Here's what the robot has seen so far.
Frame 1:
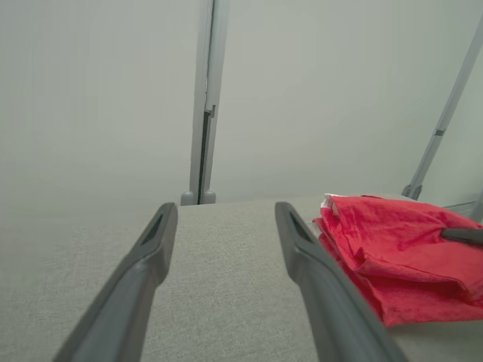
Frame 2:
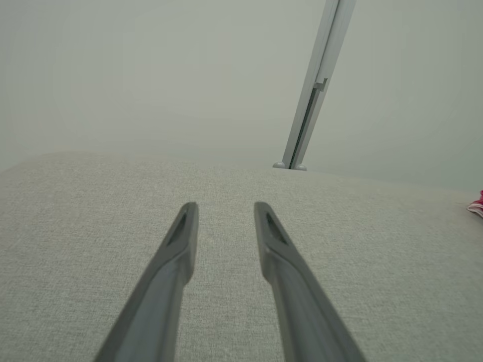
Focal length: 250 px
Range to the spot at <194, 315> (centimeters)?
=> 18.7
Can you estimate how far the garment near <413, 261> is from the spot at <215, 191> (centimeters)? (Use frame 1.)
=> 61.8
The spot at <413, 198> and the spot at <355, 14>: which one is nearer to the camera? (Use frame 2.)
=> spot at <413, 198>
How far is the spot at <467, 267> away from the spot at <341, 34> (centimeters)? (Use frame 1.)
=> 73.2
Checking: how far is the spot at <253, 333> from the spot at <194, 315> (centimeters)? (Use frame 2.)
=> 4.7
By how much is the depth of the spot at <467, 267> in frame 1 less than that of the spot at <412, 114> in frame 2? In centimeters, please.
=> 52.6
